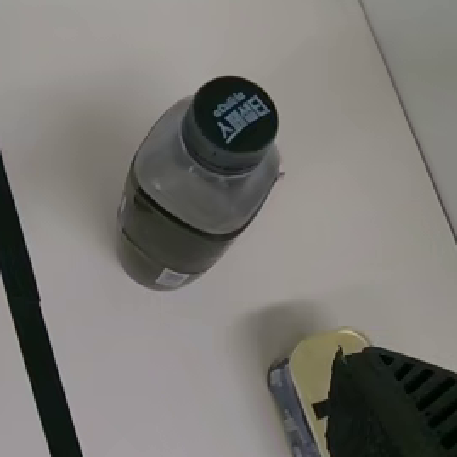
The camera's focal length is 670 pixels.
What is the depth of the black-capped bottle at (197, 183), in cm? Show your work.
True span: about 6.4 cm
Opposite edges: (142, 144), (250, 221)
Span in the image = sqrt((250 - 142)^2 + (221 - 144)^2) = 133 px
Depth = focal length * true span / span in the image = 670 * 6.4 / 133 = 32.2 cm
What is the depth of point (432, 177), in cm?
49.7
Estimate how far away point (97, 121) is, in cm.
45.7
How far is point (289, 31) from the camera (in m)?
0.51
